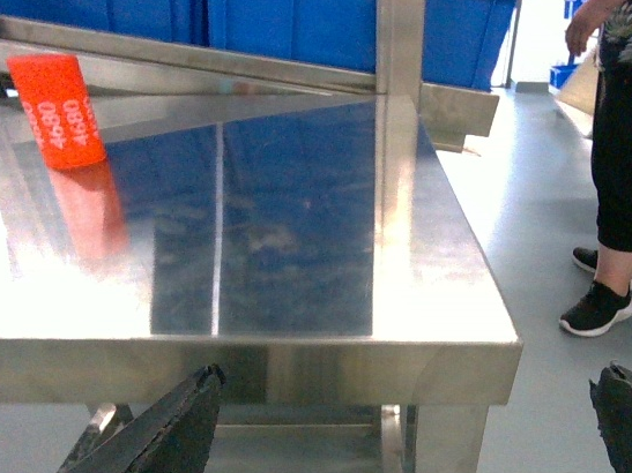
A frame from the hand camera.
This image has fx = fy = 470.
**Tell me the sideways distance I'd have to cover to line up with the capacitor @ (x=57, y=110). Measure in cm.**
Estimate: 25.5 centimetres left.

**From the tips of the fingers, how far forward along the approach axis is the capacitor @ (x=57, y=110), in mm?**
Still 299 millimetres.

